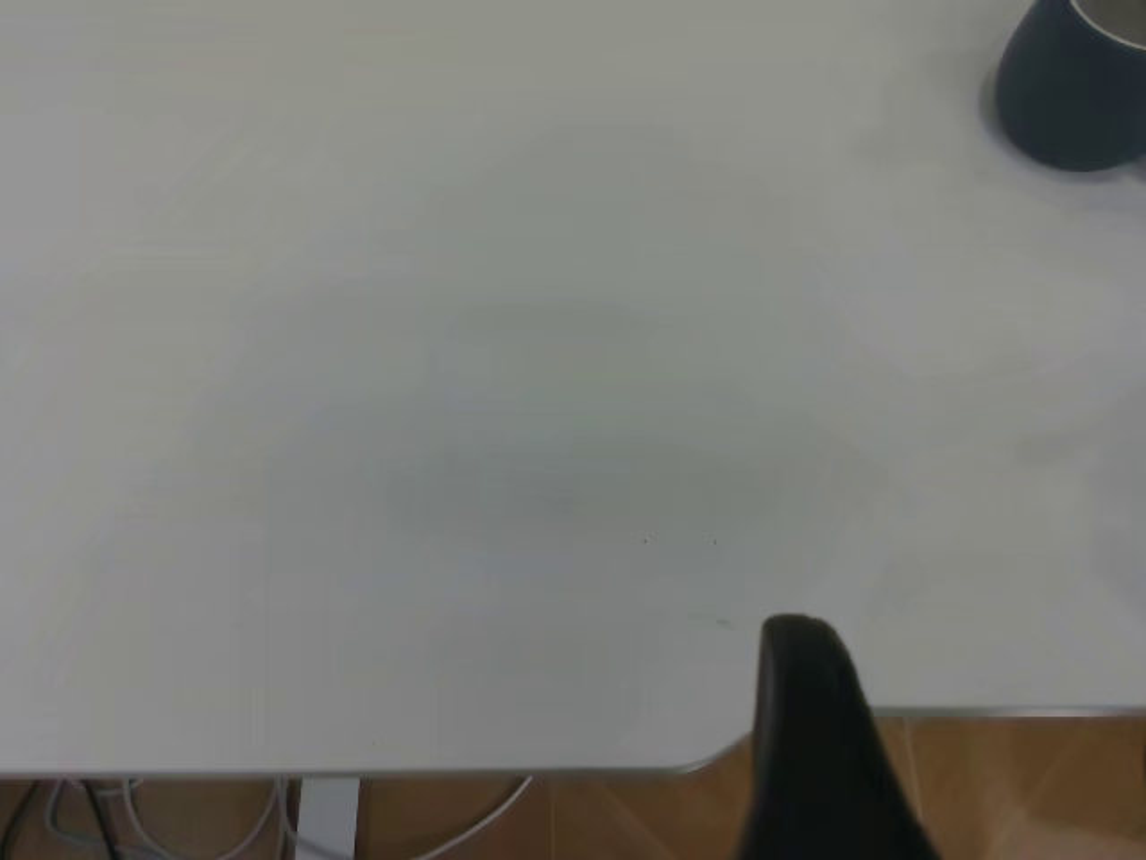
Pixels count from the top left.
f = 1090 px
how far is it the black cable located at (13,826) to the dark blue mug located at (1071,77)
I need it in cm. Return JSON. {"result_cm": 146.5}
